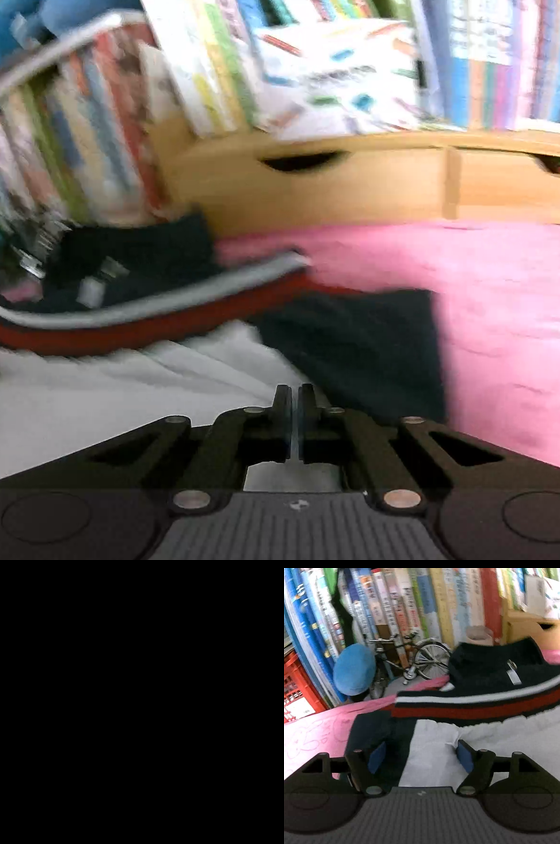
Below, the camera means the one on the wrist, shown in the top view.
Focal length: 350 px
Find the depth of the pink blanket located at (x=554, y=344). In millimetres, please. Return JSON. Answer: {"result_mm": 200}
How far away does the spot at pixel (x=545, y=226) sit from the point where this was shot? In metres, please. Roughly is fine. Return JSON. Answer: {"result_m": 0.30}
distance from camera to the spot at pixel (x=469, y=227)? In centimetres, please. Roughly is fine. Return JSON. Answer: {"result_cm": 32}
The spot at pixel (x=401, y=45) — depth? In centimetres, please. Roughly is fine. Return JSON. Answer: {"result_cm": 25}
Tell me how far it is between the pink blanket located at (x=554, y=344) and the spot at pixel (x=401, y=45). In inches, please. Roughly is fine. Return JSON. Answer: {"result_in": 10}
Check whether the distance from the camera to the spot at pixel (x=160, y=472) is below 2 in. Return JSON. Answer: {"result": false}
